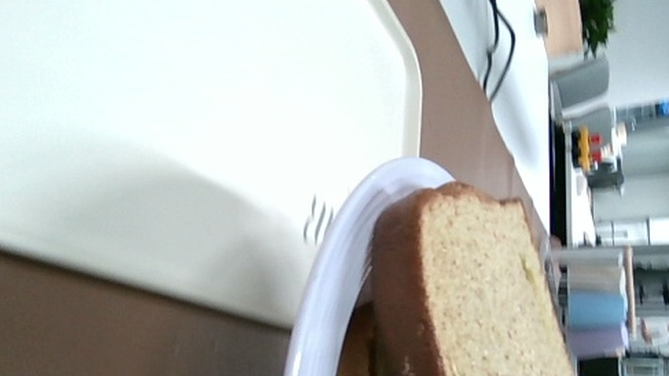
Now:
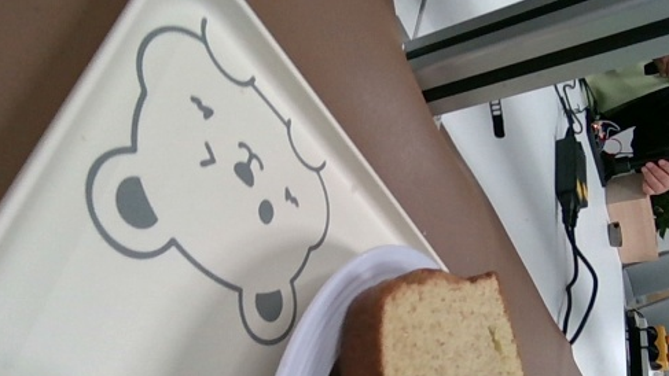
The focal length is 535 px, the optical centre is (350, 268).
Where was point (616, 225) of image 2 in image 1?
[542, 14]
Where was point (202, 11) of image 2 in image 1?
out of view
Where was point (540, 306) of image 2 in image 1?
[458, 50]
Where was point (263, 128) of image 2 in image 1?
out of view
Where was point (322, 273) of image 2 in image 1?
out of view
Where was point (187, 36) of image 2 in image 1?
out of view
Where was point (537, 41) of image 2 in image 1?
out of view
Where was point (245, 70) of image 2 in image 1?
out of view
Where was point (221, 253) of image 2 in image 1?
out of view
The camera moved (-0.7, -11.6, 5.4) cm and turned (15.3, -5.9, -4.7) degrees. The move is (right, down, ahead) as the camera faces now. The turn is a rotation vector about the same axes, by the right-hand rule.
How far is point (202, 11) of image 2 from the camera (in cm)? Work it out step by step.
In image 1: out of view, so can't triangulate
Depth by eye ≈ 20.1 cm
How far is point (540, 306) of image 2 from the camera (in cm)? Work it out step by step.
In image 1: (458, 50)
Lens distortion: small
Without the rotation = (458, 50) rotated by (-15.3, 5.9, 4.7) degrees = (519, 211)
Parallax in y = 211 − 306 = -95 px
Pixels from centre = 211 − 268 = -57 px
Depth = (focal length × move down − pixels from centre × move ahead) / parallax = (535 × (-11.6) − (-57) × 5.4) / (-95) = (-6206 − (-307.8)) / (-95) = -5898.2 / (-95) = 62.1 cm
